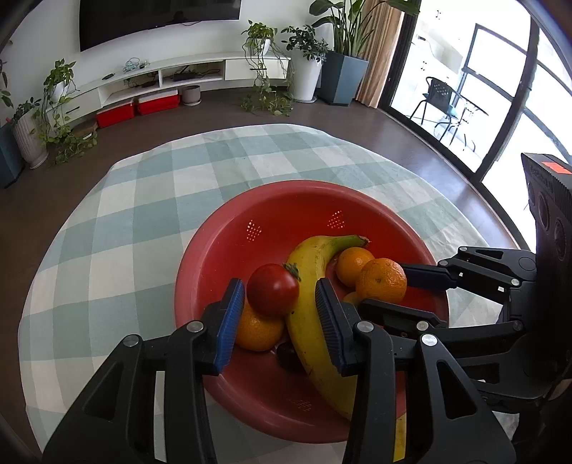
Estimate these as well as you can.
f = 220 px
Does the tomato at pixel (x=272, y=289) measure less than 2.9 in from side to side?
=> Yes.
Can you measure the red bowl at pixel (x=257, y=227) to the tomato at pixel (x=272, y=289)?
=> I'd say 3.1 in.
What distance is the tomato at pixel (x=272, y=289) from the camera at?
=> Depth: 4.5 in.
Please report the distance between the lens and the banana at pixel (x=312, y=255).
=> Maybe 6.6 in.
